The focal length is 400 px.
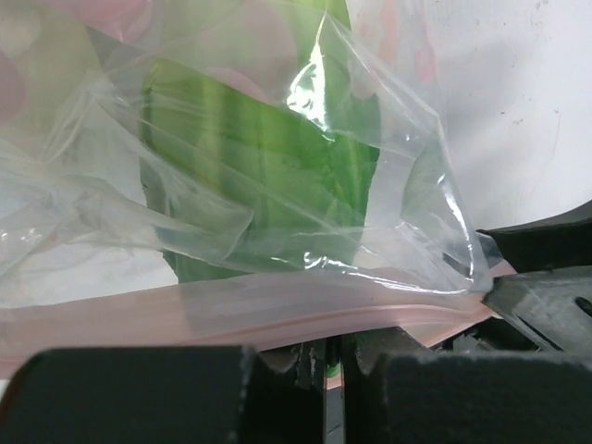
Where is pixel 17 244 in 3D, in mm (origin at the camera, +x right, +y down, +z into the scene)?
(-135, 11, 207)

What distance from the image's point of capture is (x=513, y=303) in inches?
5.84

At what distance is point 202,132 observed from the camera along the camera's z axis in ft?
0.687

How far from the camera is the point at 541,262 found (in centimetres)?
19.3

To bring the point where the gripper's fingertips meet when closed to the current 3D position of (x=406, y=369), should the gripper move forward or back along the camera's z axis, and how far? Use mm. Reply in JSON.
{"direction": "back", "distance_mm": 117}

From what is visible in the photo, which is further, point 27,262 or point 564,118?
point 564,118

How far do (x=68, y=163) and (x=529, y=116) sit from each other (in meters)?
0.360

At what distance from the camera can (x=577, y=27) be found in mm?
335

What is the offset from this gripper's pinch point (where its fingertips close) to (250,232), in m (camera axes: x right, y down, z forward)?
(-0.037, -0.014, 0.073)

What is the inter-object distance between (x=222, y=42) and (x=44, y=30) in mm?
74

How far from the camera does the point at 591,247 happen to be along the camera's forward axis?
19.0 cm

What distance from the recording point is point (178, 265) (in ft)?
0.731

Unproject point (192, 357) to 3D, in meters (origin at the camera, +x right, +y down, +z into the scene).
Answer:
(-0.008, 0.011, 0.034)

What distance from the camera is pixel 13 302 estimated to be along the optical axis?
0.699ft

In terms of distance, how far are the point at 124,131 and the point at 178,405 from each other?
7.73 inches

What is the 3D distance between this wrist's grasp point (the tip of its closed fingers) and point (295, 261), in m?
0.075

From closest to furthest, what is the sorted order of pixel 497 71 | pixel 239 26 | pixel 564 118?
pixel 239 26 < pixel 497 71 < pixel 564 118

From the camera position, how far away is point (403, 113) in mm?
284

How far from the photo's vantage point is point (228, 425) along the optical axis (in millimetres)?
30

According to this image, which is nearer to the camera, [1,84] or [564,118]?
[1,84]

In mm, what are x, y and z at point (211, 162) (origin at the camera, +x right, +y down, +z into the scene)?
(-44, -31, 214)

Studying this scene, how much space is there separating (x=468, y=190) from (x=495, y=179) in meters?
0.037

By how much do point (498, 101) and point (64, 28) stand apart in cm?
30.4

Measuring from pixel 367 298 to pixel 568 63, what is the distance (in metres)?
0.372

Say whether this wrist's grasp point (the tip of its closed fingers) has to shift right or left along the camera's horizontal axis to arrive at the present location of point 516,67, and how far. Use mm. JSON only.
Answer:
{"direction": "right", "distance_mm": 171}

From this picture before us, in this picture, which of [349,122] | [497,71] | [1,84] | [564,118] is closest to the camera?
[1,84]

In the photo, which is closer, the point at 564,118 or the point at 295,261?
the point at 295,261
